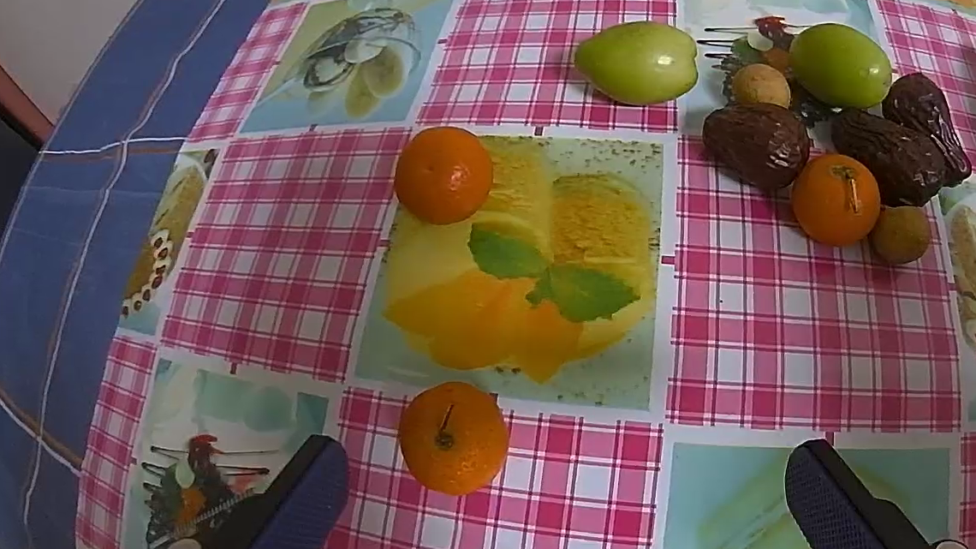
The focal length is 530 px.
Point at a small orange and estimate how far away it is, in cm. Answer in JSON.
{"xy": [451, 430], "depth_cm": 15.4}
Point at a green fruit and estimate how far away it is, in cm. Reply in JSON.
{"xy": [637, 62], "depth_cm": 20.2}
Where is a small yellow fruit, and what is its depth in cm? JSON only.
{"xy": [898, 241], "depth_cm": 17.4}
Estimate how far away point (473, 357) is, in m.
0.19
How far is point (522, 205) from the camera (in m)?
0.21
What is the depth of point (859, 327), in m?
0.18
